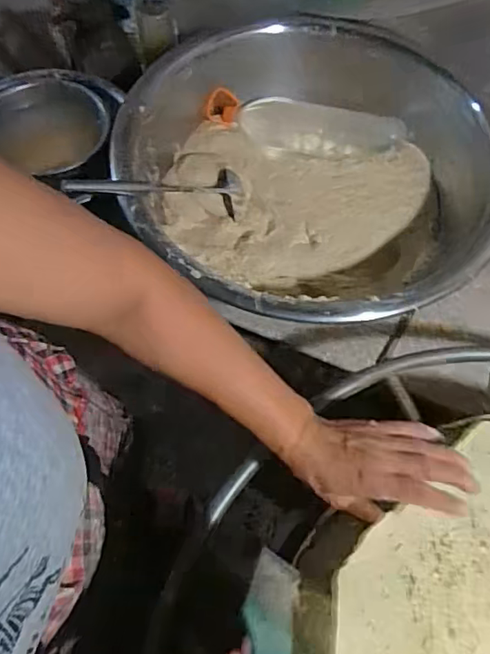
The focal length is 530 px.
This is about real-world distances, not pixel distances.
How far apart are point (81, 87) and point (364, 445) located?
80.3cm

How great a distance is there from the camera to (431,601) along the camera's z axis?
0.476 meters

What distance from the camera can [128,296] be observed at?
15.14 inches

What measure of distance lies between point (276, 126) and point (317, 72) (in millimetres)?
130

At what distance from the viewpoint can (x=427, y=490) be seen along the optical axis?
1.517 feet

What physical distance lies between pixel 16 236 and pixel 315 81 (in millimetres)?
853

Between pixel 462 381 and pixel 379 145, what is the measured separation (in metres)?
0.431

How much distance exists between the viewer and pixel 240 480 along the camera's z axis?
0.558 metres

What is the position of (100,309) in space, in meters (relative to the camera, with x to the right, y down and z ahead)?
(-0.104, -0.014, 0.379)

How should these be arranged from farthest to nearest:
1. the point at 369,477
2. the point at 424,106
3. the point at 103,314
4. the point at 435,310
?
the point at 424,106 → the point at 435,310 → the point at 369,477 → the point at 103,314

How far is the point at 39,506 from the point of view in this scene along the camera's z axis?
11.00 inches

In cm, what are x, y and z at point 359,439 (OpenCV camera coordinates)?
(10.2, 9.8, 48.4)

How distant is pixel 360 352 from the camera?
829mm

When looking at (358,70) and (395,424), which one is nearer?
(395,424)

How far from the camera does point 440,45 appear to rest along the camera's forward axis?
0.869 m

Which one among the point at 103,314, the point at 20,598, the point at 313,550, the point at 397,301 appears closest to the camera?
the point at 20,598

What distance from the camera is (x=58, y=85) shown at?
92.0 centimetres

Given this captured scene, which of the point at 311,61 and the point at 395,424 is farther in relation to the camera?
the point at 311,61

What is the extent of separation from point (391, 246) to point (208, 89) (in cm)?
45.1

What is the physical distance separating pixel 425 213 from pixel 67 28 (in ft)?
2.366

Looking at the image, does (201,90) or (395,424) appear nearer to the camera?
(395,424)

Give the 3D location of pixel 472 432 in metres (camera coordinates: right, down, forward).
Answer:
(0.227, 0.103, 0.544)

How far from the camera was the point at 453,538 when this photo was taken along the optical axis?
505mm
